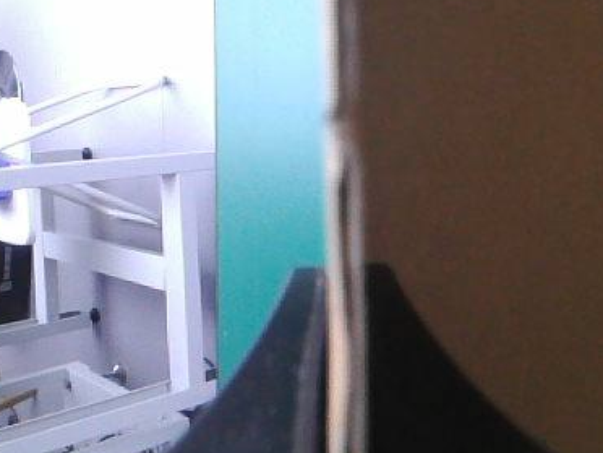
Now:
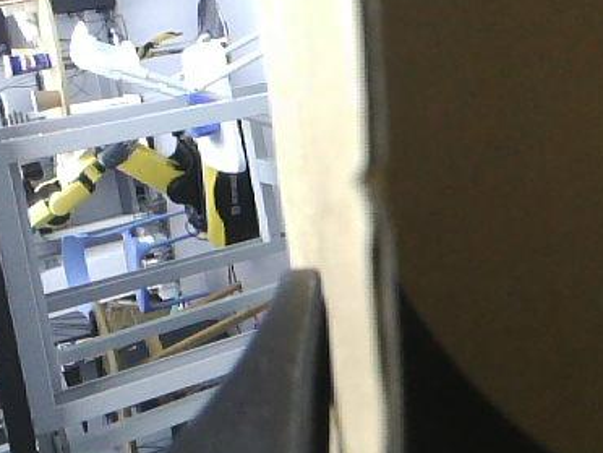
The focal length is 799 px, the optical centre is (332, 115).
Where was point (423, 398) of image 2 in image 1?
on the gripper
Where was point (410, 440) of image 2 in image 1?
on the gripper
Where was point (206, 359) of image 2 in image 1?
out of view
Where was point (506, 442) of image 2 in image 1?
on the gripper
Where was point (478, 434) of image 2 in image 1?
on the gripper
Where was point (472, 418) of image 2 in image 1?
on the gripper
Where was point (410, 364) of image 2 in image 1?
on the gripper
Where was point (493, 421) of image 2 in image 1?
on the gripper
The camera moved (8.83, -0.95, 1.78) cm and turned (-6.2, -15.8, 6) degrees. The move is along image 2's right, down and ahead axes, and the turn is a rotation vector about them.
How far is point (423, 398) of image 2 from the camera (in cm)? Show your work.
In image 1: it moves with the camera, so can't triangulate
Depth ≈ 8.0 cm
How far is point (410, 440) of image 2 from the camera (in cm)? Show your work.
In image 1: it moves with the camera, so can't triangulate
Depth ≈ 7.3 cm
